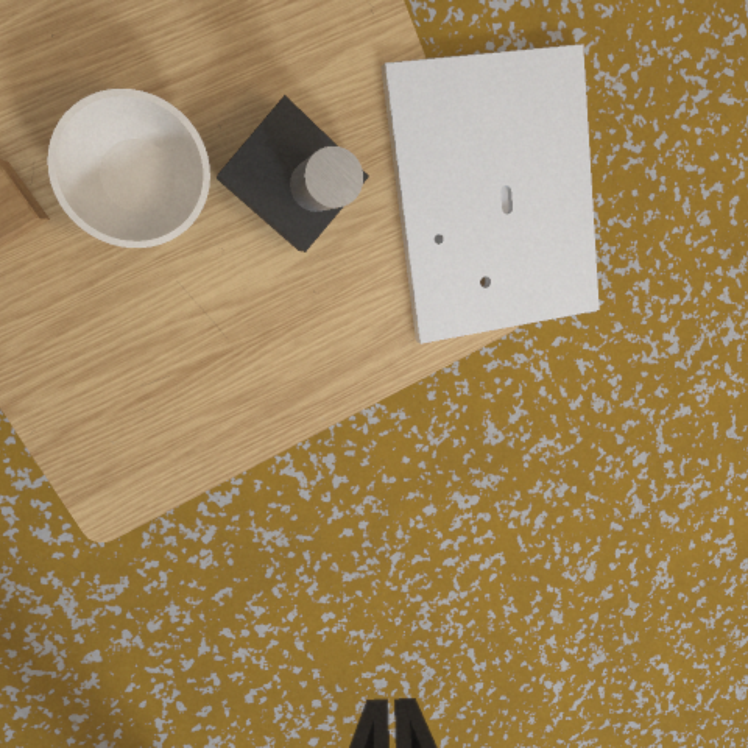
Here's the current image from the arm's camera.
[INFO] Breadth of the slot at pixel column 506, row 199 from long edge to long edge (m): 0.008
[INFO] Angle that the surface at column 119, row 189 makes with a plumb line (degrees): 90
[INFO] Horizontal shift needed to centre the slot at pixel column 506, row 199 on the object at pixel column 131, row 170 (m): 0.244
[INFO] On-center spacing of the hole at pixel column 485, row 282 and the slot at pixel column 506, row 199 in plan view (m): 0.059
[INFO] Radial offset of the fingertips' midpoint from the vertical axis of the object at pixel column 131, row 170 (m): 0.133
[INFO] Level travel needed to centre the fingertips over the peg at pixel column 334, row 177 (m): 0.117
